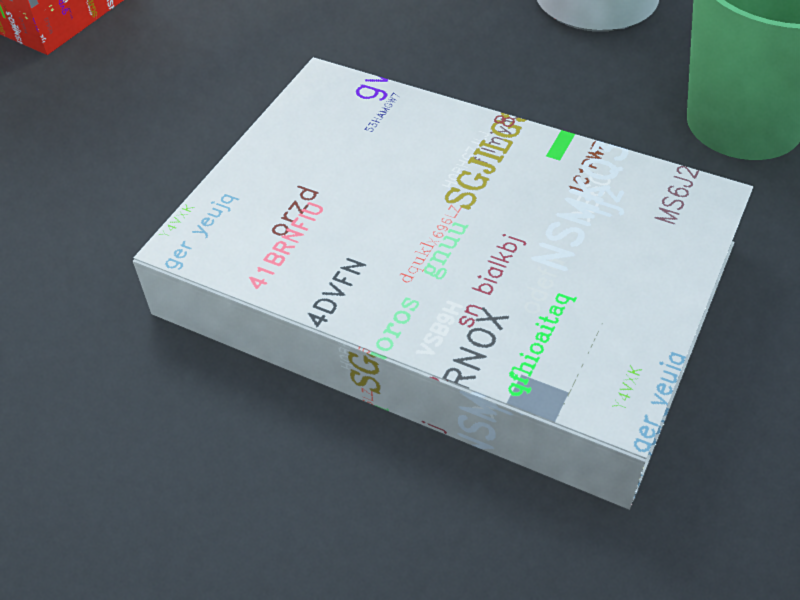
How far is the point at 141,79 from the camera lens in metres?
0.522

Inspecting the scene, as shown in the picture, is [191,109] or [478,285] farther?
[191,109]

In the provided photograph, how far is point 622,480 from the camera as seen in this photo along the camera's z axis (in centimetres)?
34.3

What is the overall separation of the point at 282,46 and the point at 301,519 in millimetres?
285

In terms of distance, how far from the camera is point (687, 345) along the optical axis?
1.172 feet

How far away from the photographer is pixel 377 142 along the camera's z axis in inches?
17.03

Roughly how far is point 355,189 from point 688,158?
0.551 ft

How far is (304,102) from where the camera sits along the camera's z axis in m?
0.452

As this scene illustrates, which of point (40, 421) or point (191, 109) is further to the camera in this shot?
point (191, 109)

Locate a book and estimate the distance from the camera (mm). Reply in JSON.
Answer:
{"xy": [455, 269], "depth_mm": 384}

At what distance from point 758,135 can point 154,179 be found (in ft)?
0.932

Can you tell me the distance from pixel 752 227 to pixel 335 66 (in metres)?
0.206

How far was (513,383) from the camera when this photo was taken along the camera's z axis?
349mm

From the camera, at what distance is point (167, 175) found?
1.554 feet

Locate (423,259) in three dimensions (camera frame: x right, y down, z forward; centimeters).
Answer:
(0.9, -1.6, 38.8)

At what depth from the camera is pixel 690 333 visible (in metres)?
0.361

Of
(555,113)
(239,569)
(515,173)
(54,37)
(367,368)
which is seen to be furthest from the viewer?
(54,37)

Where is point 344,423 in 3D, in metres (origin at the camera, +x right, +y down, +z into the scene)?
(-0.021, 0.048, 0.381)
